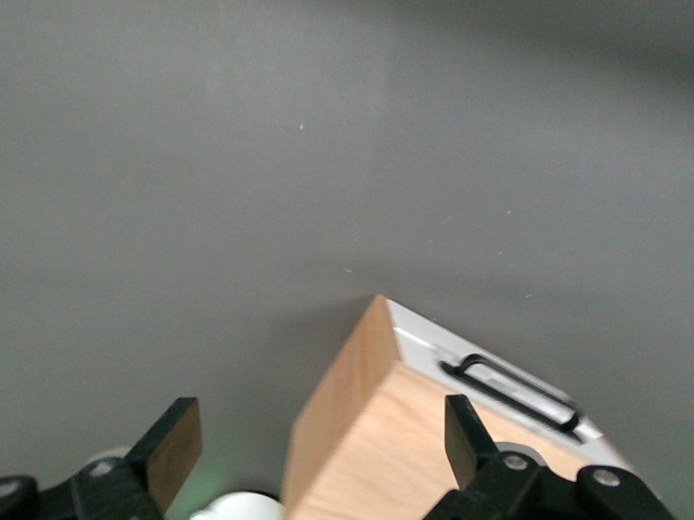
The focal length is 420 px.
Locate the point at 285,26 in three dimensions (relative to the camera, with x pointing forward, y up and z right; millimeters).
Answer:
(515, 294, -80)

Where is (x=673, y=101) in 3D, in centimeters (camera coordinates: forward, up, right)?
(55.0, 21.6, 42.7)

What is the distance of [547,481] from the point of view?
10.3 centimetres

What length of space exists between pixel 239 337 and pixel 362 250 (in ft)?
0.735

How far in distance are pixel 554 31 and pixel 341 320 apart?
1.549ft

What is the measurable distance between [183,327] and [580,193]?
0.597 metres

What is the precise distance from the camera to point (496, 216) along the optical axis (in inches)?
23.00

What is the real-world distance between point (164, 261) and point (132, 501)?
0.548 meters

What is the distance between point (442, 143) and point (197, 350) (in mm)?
460

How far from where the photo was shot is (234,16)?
0.510 metres

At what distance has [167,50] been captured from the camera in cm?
51.8

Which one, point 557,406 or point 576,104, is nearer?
point 557,406

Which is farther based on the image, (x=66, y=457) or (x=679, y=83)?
(x=66, y=457)

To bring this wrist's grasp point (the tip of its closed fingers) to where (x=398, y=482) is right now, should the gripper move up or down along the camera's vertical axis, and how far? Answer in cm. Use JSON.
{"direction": "down", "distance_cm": 16.6}

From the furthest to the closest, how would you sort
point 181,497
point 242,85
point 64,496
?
point 181,497 → point 242,85 → point 64,496

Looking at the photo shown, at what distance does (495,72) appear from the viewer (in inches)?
21.06

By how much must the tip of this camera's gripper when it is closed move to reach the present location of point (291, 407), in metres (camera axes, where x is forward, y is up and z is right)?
(0.490, -0.162, -0.082)

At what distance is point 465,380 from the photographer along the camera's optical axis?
0.456 m

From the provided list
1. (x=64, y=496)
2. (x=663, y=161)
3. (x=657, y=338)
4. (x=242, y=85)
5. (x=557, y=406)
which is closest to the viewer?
(x=64, y=496)

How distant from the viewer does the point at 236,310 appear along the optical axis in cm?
61.0

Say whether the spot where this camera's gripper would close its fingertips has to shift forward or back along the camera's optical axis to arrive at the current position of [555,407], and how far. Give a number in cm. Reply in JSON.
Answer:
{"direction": "forward", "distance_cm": 31.7}

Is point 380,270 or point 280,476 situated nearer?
point 380,270

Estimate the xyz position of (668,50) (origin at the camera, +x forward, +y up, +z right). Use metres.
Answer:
(0.534, 0.274, 0.406)

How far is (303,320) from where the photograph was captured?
61.7 cm

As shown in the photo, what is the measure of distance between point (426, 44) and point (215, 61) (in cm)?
26.6

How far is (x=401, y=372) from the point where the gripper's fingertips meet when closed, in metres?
0.251

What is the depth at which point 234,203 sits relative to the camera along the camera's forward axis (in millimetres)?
570
